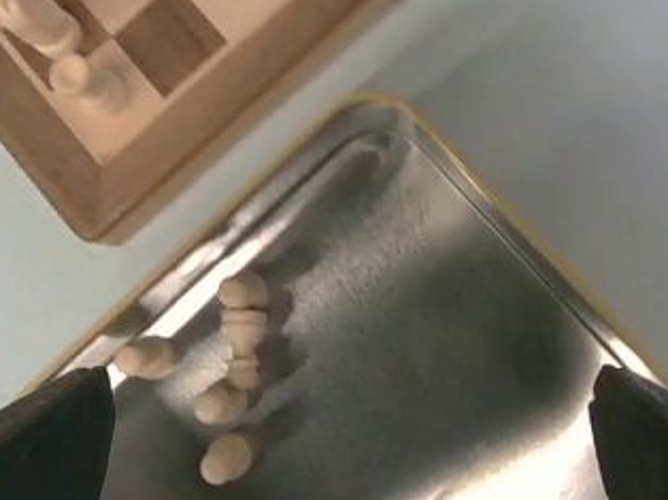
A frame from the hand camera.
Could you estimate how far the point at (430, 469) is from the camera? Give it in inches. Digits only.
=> 11.6
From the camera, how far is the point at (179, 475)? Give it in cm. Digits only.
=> 30.5
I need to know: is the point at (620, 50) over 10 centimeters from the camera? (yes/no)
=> Yes
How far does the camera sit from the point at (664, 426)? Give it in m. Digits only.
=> 0.112
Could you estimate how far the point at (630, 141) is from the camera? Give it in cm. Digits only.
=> 30.1
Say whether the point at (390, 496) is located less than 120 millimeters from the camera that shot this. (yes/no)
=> No
